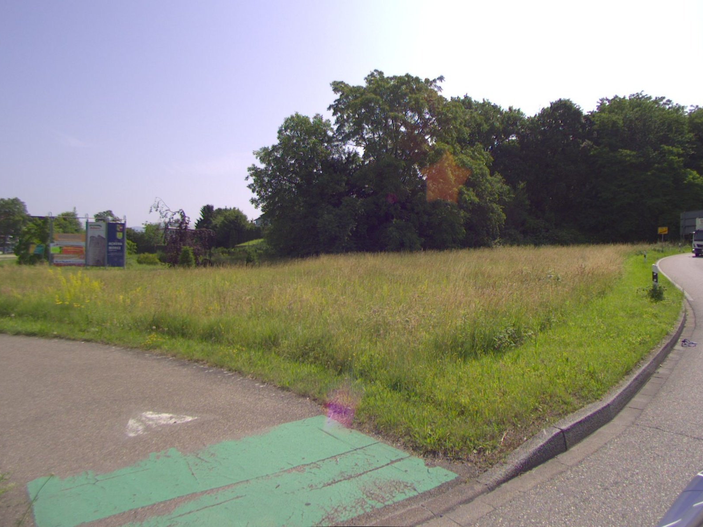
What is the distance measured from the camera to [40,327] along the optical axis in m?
8.24

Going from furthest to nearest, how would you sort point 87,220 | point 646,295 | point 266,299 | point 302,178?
point 302,178 > point 87,220 > point 646,295 > point 266,299

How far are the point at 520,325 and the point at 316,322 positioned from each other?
318 cm

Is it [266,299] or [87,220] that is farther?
[87,220]

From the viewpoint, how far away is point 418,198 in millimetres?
42553

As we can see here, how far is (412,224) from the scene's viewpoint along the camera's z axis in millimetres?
42420

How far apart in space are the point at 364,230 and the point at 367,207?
2541 mm

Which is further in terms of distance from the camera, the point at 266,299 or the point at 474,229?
the point at 474,229

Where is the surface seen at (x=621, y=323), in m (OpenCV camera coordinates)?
(5.14, 1.10, 8.20)

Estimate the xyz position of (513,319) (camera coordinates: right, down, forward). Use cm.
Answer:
(264, 87, 704)

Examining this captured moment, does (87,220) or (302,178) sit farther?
(302,178)

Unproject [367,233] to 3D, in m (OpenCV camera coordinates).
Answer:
(1.61, -2.93, 44.12)

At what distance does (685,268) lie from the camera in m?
26.4

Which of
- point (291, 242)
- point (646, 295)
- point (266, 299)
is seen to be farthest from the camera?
point (291, 242)

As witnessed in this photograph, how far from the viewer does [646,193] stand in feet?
195

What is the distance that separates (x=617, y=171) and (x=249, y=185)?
5127 centimetres

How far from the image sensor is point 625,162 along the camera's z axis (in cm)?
6082

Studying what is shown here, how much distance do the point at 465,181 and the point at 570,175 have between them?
21.1 m

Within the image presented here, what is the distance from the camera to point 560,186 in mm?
63448

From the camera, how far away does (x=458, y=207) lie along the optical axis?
43227 millimetres

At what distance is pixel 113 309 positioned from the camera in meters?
10.5

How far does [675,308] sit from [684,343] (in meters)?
2.76

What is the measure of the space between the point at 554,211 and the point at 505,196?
49.8 feet
